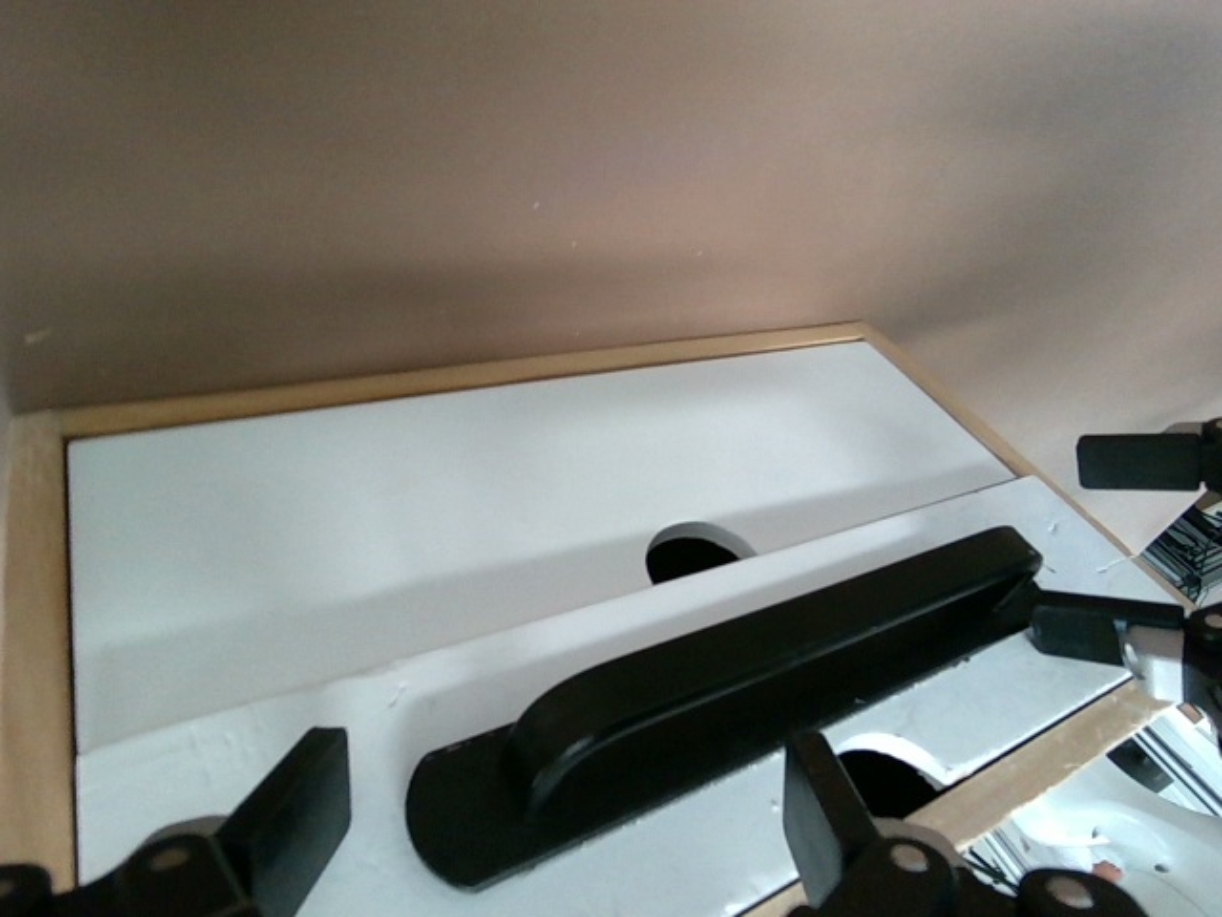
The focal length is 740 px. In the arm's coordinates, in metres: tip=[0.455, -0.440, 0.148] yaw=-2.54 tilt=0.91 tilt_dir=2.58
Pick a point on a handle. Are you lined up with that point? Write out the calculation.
Handle: pixel (745, 700)
Spot straight below the gripper: (374, 338)
Gap right in the picture ~ 0.043 m
Gap up in the picture ~ -0.009 m
Picture right, in the arm's axes = (cos(yaw), sin(yaw)) = (cos(-2.54), sin(-2.54)) = (-0.824, -0.566)
Picture up, in the arm's axes = (-sin(yaw), cos(yaw)) = (0.566, -0.824)
Move = gap right * picture right + gap up * picture up = 0.043 * (-0.824, -0.566) + (-0.009) * (0.566, -0.824) = (-0.041, -0.017) m
Target = tip + move = (0.455, -0.440) + (-0.041, -0.017) = (0.414, -0.457) m
Length of the move = sqrt((-0.041)**2 + (-0.017)**2) = 0.044 m
Lined up (within 0.02 m)? 0.044 >= 0.02, so no
